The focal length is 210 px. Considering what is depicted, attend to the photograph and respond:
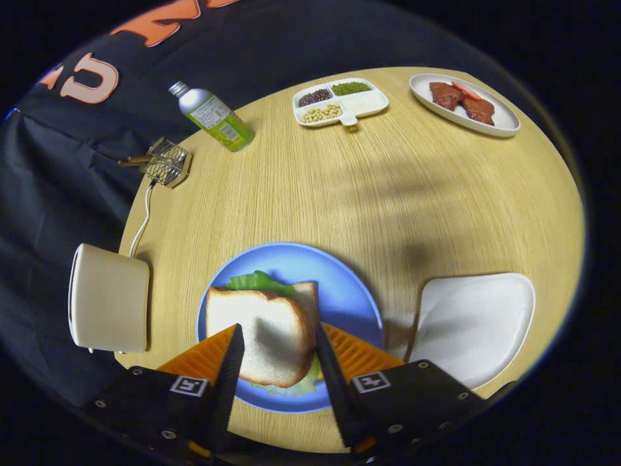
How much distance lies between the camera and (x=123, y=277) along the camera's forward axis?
0.837ft

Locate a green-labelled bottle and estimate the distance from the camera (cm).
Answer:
(217, 118), 27.0 cm

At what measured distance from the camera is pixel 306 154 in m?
0.28

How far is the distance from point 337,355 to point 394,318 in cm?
9.3

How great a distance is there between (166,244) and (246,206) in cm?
20.3

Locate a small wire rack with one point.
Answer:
(167, 162)

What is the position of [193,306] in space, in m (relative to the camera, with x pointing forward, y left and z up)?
(0.255, 0.165, -0.122)

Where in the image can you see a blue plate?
[339, 281]

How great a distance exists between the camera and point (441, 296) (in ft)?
0.49

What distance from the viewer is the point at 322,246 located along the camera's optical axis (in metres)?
0.22

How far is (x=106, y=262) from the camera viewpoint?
23.0 centimetres

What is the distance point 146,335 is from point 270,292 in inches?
12.92

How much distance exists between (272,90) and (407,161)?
460 mm

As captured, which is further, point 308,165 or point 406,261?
point 308,165

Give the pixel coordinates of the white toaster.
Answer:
[108, 298]

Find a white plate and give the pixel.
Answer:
(501, 120)

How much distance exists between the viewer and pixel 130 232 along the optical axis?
45.1 cm

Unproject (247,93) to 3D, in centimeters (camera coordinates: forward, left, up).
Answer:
(45.3, 15.4, 45.5)

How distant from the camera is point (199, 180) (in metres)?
0.37

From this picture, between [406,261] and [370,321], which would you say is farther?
[406,261]

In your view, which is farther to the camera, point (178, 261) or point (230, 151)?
point (230, 151)

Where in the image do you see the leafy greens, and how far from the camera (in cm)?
[259,282], 19.0 cm

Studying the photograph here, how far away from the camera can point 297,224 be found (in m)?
0.24
